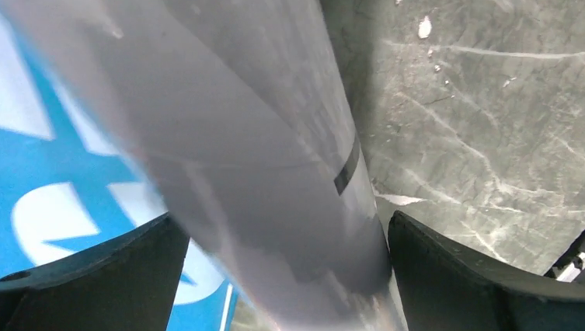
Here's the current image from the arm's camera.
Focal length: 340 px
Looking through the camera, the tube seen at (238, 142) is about 10.2cm away.
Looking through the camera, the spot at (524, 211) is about 18.3cm away.
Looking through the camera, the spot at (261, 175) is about 10.6cm away.
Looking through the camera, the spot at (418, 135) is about 15.9cm away.
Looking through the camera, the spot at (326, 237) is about 11.9cm away.
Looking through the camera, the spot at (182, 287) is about 18.5cm away.
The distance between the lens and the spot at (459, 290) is 7.9cm.
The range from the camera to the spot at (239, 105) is 9.8cm.
